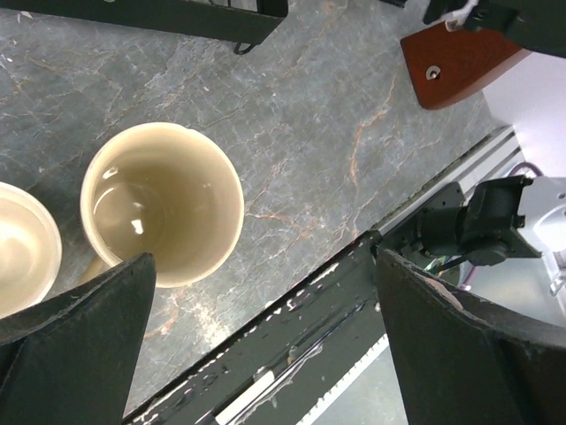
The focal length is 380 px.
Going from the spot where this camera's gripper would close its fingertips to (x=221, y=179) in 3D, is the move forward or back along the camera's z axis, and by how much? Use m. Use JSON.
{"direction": "forward", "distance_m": 0.094}

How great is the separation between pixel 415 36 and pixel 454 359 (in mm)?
541

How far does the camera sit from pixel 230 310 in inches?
14.65

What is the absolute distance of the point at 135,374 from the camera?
32.1 cm

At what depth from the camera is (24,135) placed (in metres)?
0.294

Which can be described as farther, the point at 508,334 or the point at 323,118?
the point at 323,118

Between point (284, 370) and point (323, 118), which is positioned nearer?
point (284, 370)

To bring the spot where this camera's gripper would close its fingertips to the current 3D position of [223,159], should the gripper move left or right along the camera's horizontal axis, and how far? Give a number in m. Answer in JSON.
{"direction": "left", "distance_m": 0.029}

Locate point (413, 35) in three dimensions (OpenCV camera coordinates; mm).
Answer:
(180, -244, 533)

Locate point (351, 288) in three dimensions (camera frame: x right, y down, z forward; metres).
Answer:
(0.080, 0.089, 0.454)

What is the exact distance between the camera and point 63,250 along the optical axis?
301mm

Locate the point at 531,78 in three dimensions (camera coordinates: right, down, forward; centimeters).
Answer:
(39.8, -21.5, 62.3)

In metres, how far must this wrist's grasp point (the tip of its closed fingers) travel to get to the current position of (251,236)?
0.245

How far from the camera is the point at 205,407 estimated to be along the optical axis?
34.9 cm

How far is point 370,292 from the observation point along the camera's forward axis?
468 mm

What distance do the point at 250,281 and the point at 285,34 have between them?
282mm

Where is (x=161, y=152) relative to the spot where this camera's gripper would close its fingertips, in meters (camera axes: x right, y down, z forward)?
(-0.071, -0.058, 0.095)

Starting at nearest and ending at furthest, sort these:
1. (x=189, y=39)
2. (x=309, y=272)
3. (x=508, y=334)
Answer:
1. (x=508, y=334)
2. (x=189, y=39)
3. (x=309, y=272)

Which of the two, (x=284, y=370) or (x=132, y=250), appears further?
(x=284, y=370)

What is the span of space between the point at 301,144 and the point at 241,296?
0.592ft

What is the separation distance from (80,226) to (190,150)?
0.143m

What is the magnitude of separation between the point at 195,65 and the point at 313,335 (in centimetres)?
30.7

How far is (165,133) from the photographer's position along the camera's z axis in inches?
8.59

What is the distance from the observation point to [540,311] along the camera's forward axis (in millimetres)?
671

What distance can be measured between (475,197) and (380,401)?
26.5cm

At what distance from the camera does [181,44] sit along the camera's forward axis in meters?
0.371

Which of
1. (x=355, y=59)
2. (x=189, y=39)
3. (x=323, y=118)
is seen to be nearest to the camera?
(x=189, y=39)
